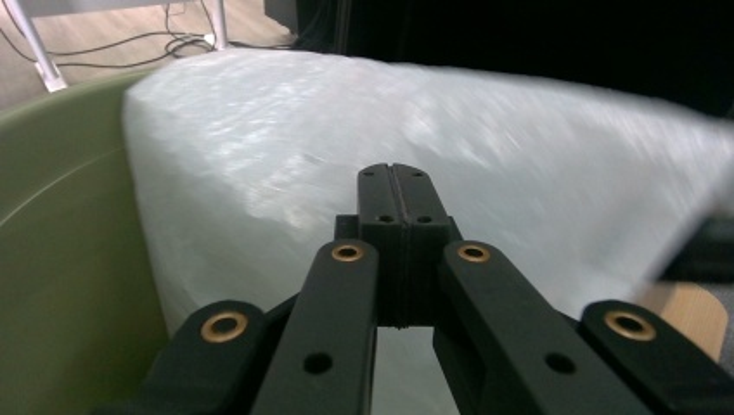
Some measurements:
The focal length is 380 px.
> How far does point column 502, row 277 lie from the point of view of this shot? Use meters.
0.07 m
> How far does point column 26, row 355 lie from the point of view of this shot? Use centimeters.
15 cm
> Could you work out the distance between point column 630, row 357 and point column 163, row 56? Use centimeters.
215 cm
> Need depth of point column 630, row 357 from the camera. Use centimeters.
5 cm
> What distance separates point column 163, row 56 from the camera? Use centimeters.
180 cm
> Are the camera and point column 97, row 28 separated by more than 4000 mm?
No
